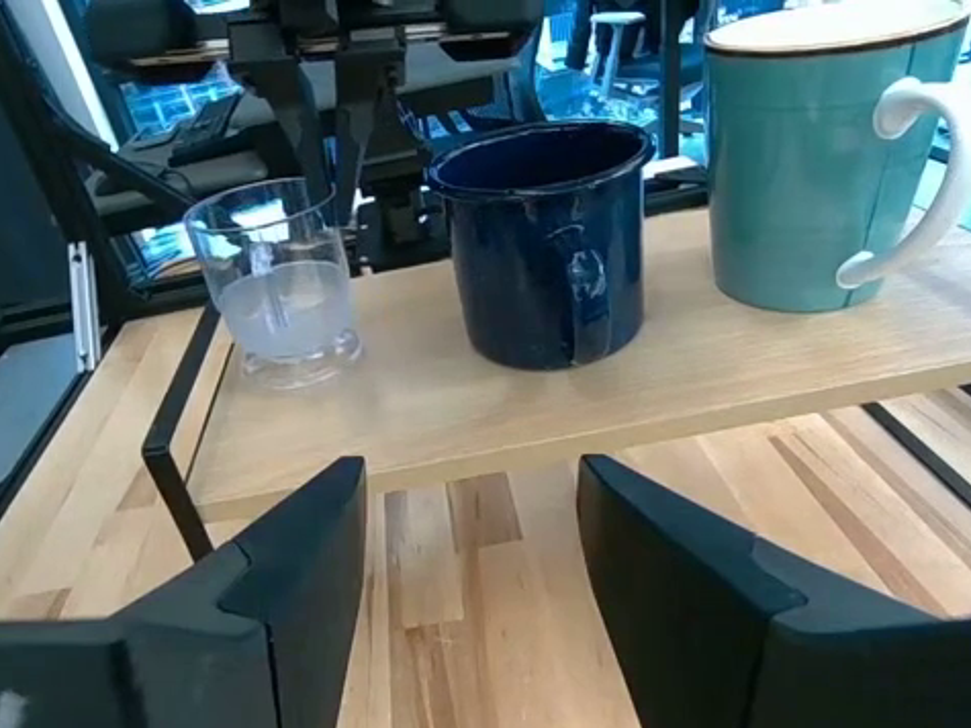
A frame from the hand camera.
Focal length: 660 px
Is a rightward move in the image the correct choice for getting from the glossy black handled mug @ [583, 213] to the teal mug @ [835, 93]?
yes
Passing an item from the spot of the glossy black handled mug @ [583, 213] to the spot of the teal mug @ [835, 93], which image direction does it move: left or right?
right
